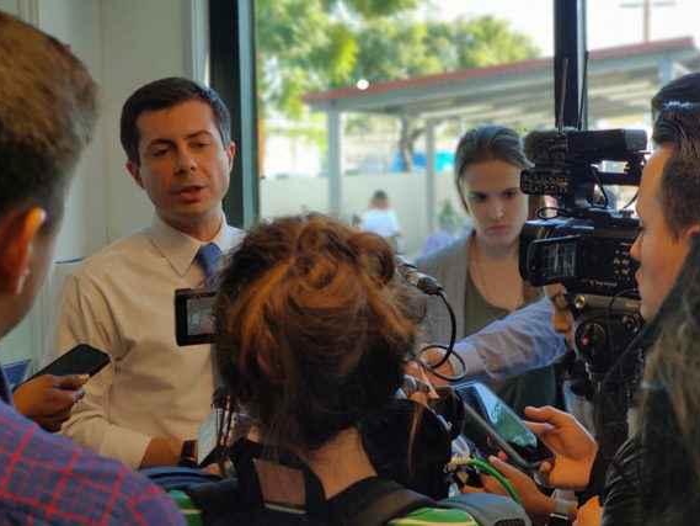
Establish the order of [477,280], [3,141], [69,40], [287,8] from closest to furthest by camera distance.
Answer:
[3,141]
[477,280]
[69,40]
[287,8]

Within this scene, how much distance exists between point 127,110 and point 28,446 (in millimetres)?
1478

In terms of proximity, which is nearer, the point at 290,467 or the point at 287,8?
the point at 290,467

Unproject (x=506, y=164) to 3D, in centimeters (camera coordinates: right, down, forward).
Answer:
(38, -24, 231)

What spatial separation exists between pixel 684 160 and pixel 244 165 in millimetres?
2112

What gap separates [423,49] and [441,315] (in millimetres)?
8225

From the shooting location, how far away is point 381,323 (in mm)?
1081

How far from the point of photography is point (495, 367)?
207 cm

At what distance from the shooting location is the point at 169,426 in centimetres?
184

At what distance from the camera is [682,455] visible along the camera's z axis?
0.83m

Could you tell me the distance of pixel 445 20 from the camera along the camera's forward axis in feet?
32.8

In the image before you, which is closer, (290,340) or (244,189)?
(290,340)

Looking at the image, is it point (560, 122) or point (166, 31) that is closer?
point (560, 122)

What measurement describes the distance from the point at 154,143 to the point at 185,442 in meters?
0.64

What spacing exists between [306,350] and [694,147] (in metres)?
0.59

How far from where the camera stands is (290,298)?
1.05 metres

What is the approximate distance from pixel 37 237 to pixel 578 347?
1141 millimetres

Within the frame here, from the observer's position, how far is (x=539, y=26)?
3.42 meters

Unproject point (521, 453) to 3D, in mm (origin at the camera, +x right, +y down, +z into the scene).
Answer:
(257, 287, 1423)

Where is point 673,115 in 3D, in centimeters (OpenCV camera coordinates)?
(45, -20, 131)

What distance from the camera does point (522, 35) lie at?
28.3ft

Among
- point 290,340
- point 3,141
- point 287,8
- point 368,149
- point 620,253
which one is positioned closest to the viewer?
point 3,141

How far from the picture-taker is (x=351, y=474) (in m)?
1.07
